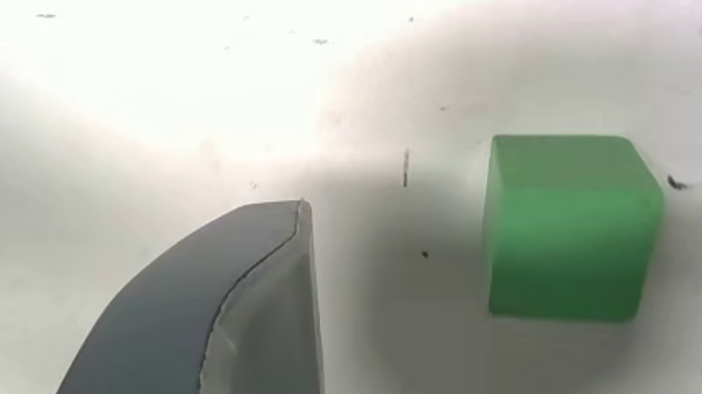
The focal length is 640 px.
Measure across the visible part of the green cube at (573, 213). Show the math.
Real size ≈ 5.5 cm
Endpoints: (568, 321), (578, 136)
Size in the image = √((578 − 568)² + (321 − 136)²) = 185 px
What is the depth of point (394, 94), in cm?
19.5
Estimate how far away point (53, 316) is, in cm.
26.8
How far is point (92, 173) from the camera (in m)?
0.228
